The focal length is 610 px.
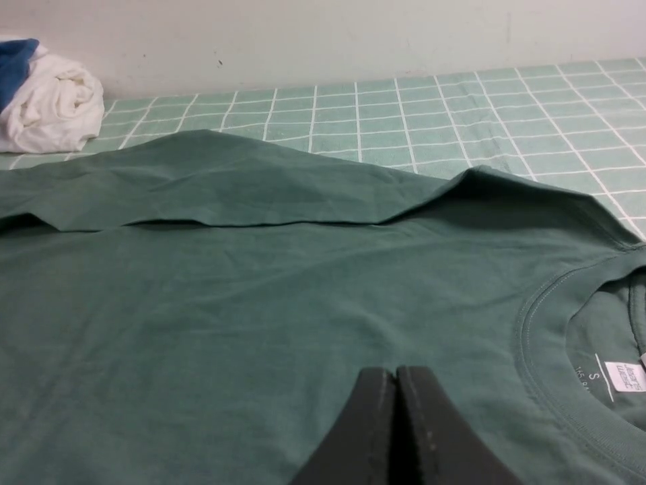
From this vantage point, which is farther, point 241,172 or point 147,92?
point 147,92

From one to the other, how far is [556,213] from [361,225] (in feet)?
0.478

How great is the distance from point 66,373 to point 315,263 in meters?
0.166

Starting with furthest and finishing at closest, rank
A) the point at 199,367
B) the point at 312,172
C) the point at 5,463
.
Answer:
the point at 312,172
the point at 199,367
the point at 5,463

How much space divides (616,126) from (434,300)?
12.61 inches

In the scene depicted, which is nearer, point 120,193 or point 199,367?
point 199,367

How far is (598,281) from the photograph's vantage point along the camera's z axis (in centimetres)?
37.1

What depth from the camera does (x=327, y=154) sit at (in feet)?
1.901

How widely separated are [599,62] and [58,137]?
623 millimetres

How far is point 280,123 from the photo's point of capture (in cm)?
66.0

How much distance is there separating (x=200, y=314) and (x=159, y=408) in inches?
3.00

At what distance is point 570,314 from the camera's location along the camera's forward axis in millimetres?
352

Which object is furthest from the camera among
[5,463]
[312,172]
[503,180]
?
[312,172]

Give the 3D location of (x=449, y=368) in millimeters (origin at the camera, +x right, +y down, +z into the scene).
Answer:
(69, 69, 328)

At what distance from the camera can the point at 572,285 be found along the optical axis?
37.2 centimetres

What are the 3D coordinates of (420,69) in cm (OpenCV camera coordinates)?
(12.0, -21.5, 75.3)

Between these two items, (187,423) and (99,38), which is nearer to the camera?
(187,423)

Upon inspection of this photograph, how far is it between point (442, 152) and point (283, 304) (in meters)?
0.246

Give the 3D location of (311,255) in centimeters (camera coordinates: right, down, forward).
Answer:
(-0.8, 0.9, 43.5)

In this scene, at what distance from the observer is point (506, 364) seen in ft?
1.063

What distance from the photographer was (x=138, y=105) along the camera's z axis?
2.466 ft

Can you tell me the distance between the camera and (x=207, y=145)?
58.4 cm

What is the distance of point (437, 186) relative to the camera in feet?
1.602
